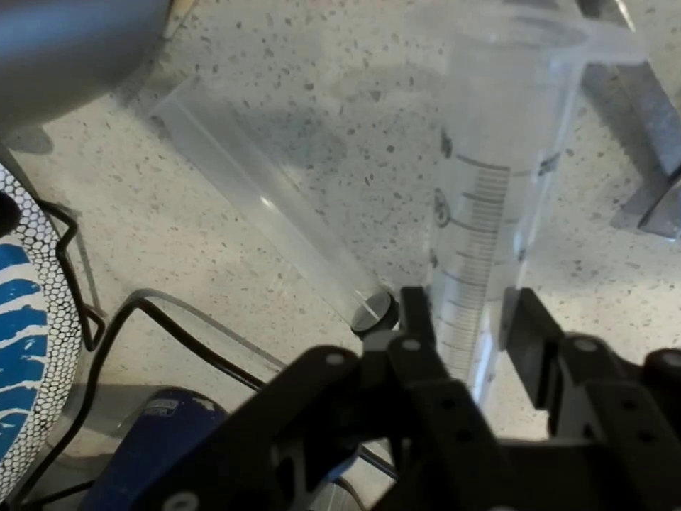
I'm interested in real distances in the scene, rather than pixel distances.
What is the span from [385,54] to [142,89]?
0.113 metres

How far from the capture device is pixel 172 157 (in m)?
0.258

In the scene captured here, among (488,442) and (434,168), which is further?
(434,168)

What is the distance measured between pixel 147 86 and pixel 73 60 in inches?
2.21

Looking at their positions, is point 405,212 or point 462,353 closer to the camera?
point 462,353

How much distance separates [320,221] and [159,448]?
8.56 inches

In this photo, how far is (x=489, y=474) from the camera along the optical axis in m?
0.074

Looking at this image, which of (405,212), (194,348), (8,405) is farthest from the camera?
(8,405)

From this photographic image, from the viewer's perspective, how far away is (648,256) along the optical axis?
221 mm

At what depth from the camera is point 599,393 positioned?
9.5 cm

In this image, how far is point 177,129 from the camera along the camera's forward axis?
24.6 centimetres

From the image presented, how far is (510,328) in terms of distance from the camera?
0.148 metres

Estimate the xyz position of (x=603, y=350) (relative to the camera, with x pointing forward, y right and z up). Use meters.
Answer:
(0.120, 0.062, -0.022)

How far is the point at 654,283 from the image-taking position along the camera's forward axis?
0.229 meters

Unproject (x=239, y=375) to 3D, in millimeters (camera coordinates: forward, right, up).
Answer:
(331, -63, -75)

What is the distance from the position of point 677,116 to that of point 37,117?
0.229 metres

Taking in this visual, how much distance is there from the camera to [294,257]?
276 mm

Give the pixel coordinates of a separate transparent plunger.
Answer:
(266, 206)
